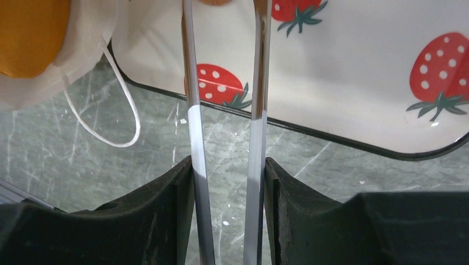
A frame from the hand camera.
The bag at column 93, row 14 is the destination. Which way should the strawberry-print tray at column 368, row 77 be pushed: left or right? left
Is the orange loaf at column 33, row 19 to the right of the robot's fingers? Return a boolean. false
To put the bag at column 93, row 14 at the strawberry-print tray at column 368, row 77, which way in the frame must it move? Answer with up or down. down
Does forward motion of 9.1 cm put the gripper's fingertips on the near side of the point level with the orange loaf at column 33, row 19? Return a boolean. true
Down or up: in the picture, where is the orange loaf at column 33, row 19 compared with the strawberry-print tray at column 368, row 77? up
